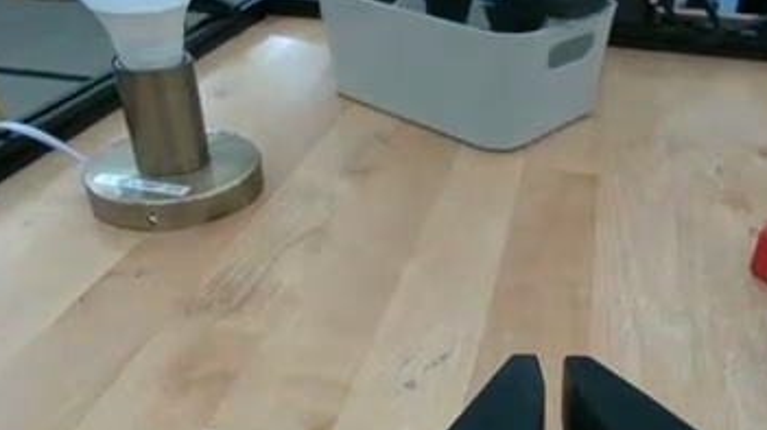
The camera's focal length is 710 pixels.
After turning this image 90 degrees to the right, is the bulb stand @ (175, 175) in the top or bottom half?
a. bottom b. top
b.
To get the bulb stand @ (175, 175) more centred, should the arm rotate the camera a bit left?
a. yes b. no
a.
